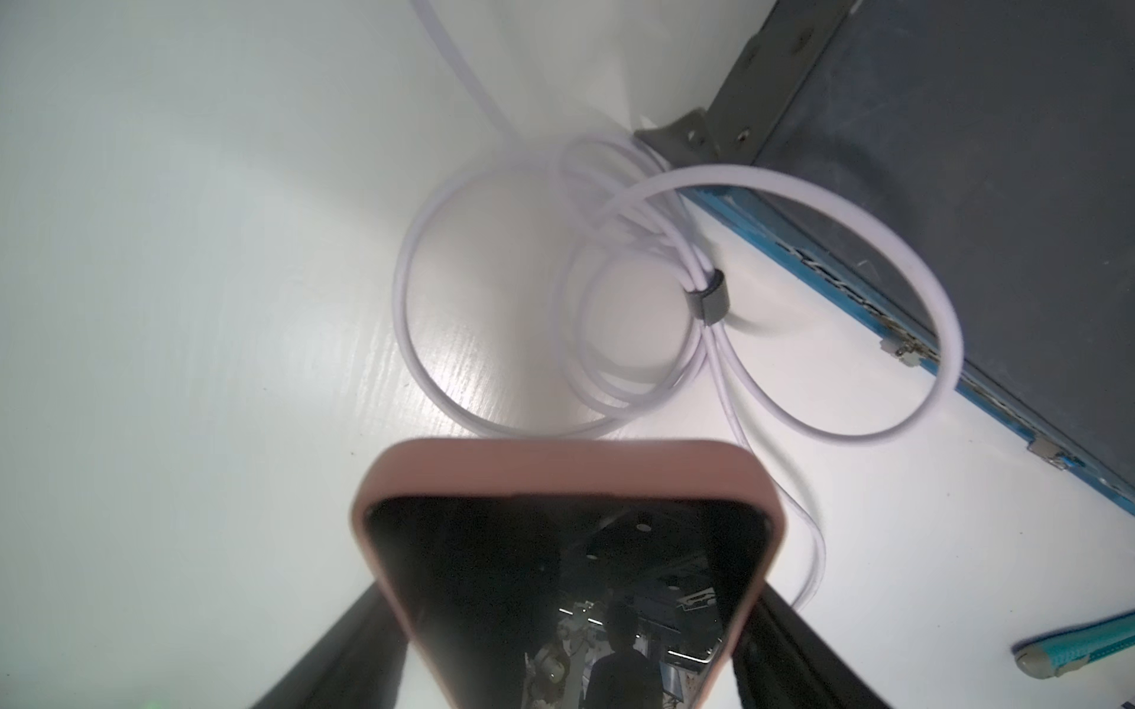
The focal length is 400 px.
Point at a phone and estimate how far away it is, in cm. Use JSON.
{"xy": [581, 611], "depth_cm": 8.3}
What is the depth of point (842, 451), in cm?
20.8
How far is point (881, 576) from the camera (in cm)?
26.0
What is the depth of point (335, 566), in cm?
19.5
